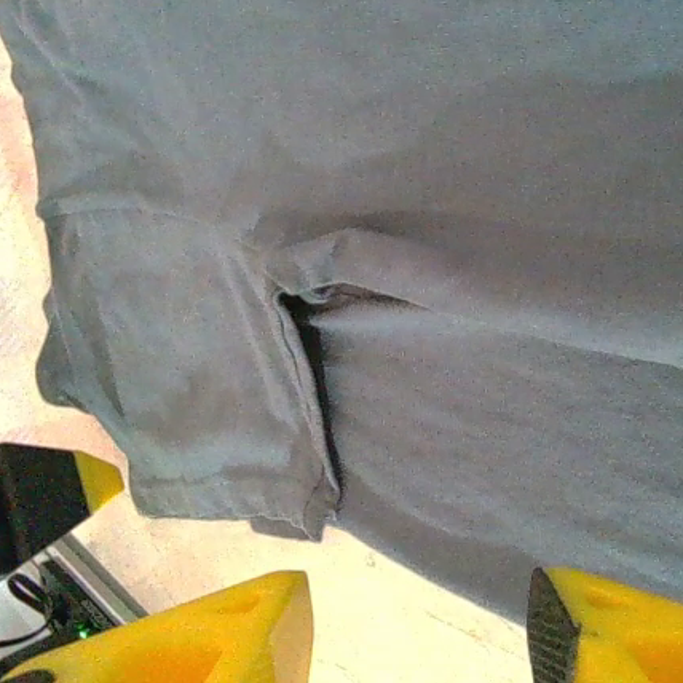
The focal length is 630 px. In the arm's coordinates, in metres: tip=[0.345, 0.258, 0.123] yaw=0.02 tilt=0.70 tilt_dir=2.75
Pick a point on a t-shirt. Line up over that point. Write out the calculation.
T-shirt: at (578, 268)
Going straight down, the gripper lands at: (656, 427)
Error right in the picture ≈ -0.025 m
Error up in the picture ≈ 0.045 m
Picture right, in the arm's axes = (cos(yaw), sin(yaw)) = (cos(0.02), sin(0.02)) = (1.000, 0.020)
Picture up, in the arm's axes = (-sin(yaw), cos(yaw)) = (-0.020, 1.000)
Move = error right * picture right + error up * picture up = -0.025 * (1.000, 0.020) + 0.045 * (-0.020, 1.000) = (-0.026, 0.044) m
New position = tip + move = (0.345, 0.258) + (-0.026, 0.044) = (0.319, 0.302) m
Distance to move = sqrt((-0.026)^2 + 0.044^2) = 0.051 m
Lined up to begin with (within 0.02 m)? 0.051 >= 0.02, so no
